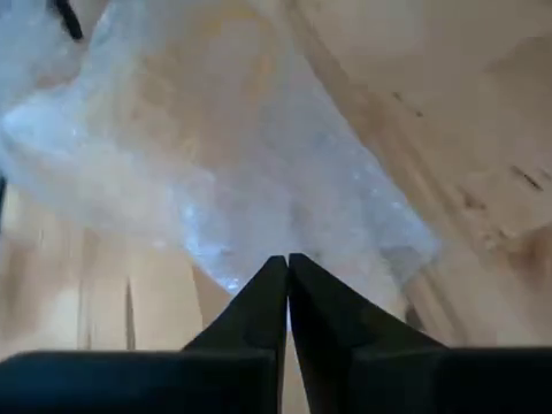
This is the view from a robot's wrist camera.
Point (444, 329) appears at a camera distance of 14 cm.
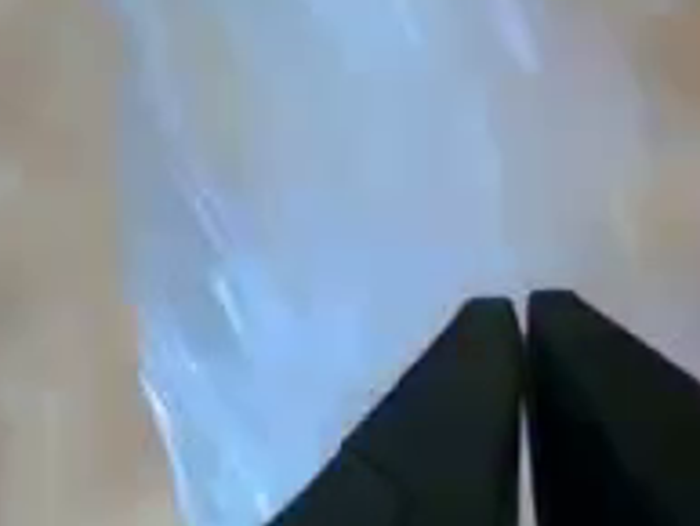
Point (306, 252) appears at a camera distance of 25 cm.
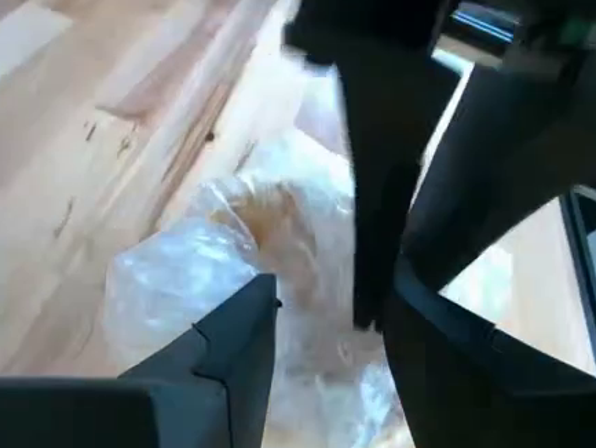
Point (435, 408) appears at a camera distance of 8 cm.
